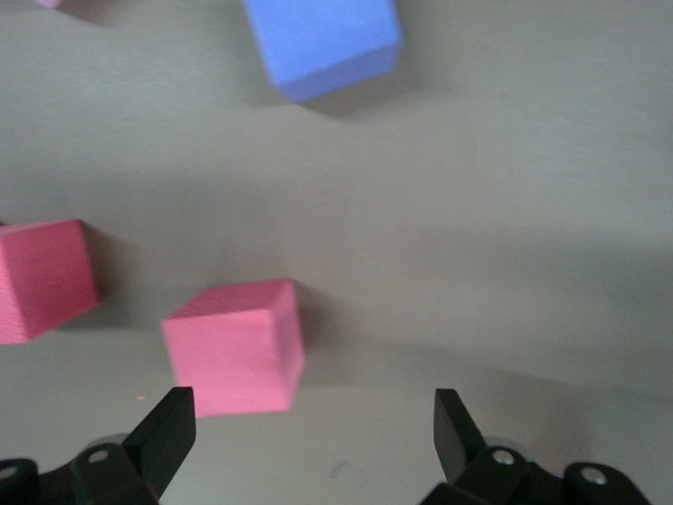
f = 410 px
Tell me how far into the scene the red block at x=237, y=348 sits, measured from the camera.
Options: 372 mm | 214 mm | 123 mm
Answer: 214 mm
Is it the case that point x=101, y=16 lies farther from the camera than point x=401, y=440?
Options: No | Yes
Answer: No
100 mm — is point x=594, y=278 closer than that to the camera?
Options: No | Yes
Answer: No
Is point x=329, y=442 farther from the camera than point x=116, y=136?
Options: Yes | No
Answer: Yes
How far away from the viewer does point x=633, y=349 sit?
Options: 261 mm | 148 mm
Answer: 261 mm
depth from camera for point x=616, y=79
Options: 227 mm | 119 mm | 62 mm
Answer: 227 mm
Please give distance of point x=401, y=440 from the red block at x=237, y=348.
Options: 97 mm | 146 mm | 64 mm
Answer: 146 mm
